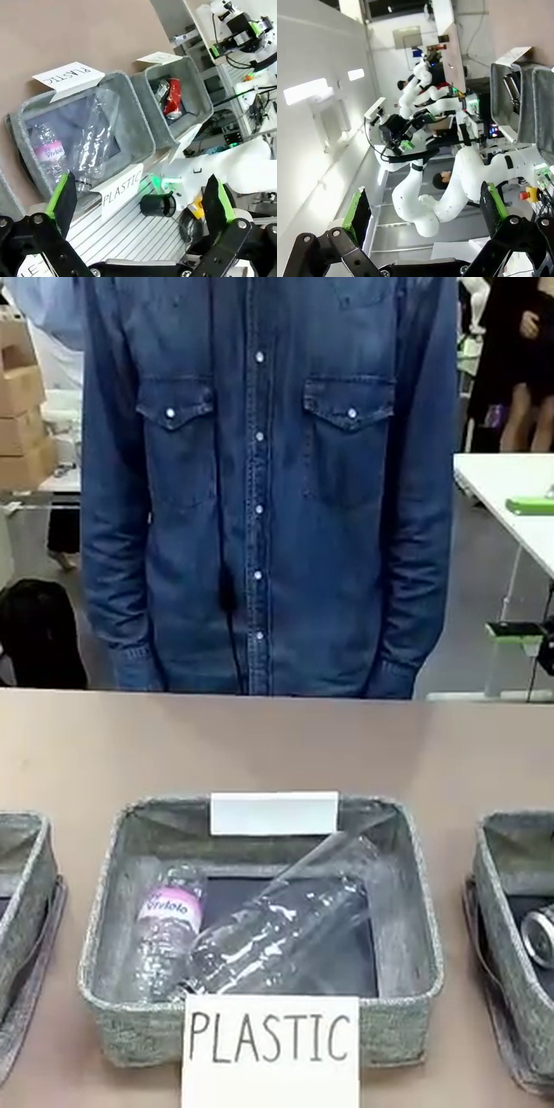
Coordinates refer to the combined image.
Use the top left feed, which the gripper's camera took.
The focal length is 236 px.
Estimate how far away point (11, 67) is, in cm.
47.2
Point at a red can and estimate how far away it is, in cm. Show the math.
Pixel: (174, 99)
Edges: (172, 78), (172, 119)
Apparent size = 119 - 78 = 41 px
Physical size ≈ 13.7 cm
Distance from the camera = focal length * physical size / apparent size = 236 * 13.7 / 41 = 78.9 cm
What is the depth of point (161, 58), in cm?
69.9
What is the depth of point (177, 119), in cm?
79.2
